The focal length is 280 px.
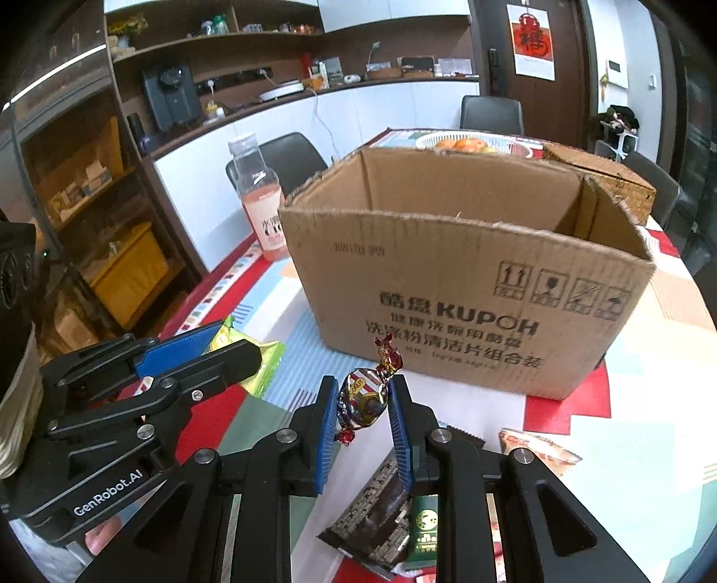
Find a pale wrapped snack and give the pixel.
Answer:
(537, 451)

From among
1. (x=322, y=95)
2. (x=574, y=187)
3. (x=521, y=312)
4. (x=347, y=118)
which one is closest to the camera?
(x=521, y=312)

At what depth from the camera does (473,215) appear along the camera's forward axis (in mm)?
250

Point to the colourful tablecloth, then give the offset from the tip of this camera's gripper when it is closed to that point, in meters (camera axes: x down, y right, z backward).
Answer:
(278,314), offset (-0.031, -0.102, -0.193)

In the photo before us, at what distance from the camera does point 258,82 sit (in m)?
1.24

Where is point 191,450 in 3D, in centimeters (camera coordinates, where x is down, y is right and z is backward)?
(14.1, -17.0, -21.1)

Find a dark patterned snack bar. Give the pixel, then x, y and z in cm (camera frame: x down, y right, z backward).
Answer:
(376, 515), at (13.9, 1.0, -14.8)

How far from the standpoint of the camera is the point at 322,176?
203 mm

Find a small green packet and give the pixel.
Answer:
(424, 528)

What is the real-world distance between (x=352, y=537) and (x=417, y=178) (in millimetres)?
308

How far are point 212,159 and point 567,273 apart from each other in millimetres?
1107

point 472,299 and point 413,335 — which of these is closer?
point 472,299

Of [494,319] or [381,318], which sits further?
[381,318]

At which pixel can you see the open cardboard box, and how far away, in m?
(471, 287), 0.142 m

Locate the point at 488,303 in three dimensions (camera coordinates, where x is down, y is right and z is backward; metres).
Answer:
(-0.003, 0.071, -0.144)

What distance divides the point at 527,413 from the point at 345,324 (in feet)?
0.56

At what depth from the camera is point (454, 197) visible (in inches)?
9.63

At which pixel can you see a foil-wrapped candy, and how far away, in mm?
[364, 398], 102 mm

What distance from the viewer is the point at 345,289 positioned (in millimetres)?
189

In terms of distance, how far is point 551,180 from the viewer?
186mm

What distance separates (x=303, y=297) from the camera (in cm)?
33.4

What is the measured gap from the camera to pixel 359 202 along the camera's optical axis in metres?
0.27

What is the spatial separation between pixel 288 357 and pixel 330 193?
0.542 ft
